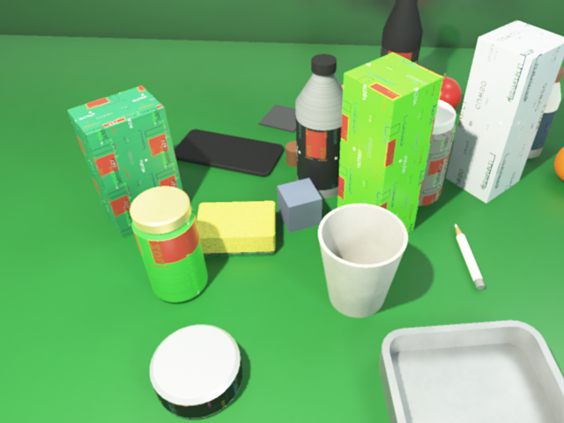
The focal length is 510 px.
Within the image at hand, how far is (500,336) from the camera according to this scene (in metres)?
0.510

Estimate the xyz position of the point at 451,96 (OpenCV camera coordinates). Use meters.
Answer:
(0.270, -0.183, 0.800)

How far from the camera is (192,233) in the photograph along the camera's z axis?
0.526 metres

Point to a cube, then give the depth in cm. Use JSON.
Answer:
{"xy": [300, 204], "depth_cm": 62.6}

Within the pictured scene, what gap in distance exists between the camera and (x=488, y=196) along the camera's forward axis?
2.201 feet

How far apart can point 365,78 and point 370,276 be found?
19.4cm

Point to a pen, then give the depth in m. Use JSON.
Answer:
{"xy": [470, 260], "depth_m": 0.594}

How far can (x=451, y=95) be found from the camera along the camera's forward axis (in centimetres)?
80.0

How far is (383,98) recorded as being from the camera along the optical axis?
480 mm

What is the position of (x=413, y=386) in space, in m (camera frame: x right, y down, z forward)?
(0.128, 0.170, 0.489)

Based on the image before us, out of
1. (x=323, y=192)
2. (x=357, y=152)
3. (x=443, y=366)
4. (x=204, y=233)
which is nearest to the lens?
(x=443, y=366)

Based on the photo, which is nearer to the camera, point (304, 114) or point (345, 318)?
point (345, 318)

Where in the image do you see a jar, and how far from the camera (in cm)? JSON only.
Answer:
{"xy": [169, 243], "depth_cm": 51.0}

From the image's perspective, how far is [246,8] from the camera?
1019mm

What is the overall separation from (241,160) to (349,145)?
237 mm

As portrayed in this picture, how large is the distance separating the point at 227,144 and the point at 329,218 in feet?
1.008

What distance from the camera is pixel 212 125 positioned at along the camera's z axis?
841mm

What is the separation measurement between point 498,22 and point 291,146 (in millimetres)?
542

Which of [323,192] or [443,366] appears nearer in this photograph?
[443,366]

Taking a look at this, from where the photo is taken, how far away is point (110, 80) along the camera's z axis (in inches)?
37.89

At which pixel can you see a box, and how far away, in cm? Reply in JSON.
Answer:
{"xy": [503, 107], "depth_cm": 59.1}
